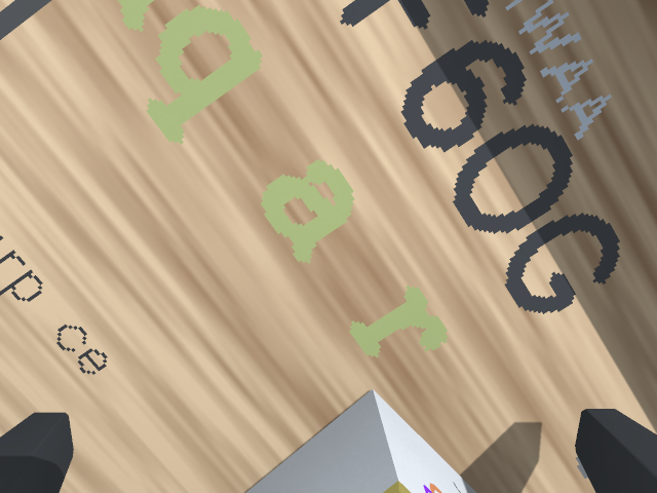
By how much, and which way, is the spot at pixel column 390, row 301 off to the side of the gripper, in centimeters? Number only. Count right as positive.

+1.2

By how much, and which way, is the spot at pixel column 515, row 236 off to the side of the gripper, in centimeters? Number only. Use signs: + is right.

+3.4

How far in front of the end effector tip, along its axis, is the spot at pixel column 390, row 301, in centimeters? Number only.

1.1

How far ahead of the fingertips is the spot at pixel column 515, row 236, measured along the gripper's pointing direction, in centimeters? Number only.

1.3

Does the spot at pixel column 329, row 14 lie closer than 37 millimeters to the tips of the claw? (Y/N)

N

